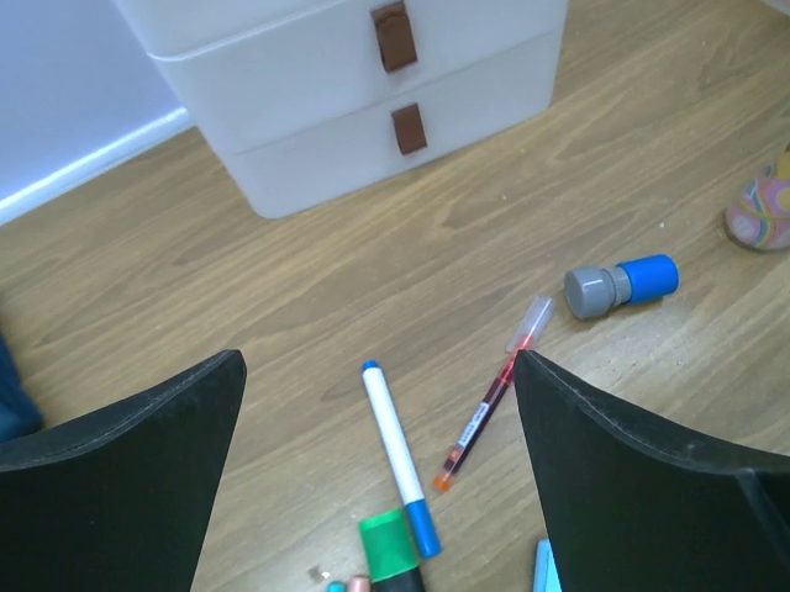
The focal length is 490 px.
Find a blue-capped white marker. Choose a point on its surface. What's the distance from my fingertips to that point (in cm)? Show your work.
Where the fingertips would meet: at (377, 362), depth ≈ 14.9 cm
Blue-capped white marker: at (393, 438), depth ≈ 29.9 cm
Forward = object depth − fingertip depth = 29.9 − 14.9 = 15.0 cm
Right of the fingertips ≈ 0.3 cm
Down from the fingertips ≈ 6.6 cm
Distance = √(forward² + right² + down²) = √(15.0² + 0.3² + 6.6²) = 16.4 cm
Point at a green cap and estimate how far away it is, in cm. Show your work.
Location: (388, 545)
Edge pixels: (366, 551), (410, 538)
Apparent size = √((410 − 366)² + (551 − 538)²) = 46 px
Real size ≈ 2.6 cm
Depth = focal length × real size ÷ apparent size = 490 × 2.6 ÷ 46 = 27.7 cm
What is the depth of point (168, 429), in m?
0.101
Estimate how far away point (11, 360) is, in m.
0.368
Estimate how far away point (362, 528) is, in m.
0.276
